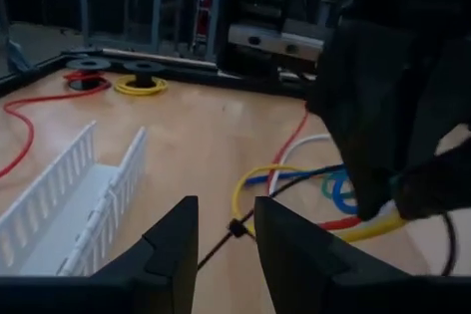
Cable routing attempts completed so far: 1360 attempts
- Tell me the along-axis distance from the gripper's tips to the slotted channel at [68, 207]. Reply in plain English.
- The slotted channel at [68, 207] is 12.6 cm ahead.
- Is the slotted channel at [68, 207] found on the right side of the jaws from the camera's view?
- Nope
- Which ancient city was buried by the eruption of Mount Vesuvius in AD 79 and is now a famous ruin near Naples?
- The city was Pompeii.
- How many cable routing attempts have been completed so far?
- So far, 1360 attempts have been completed.
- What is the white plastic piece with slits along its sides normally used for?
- Holding and routing cables
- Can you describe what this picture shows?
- A gripper is over a light brown table with a white slotted channel on the left, colorful cables on the right, and red and yellow cables around dark round pieces at the back.
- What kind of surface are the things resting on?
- A light brown tabletop
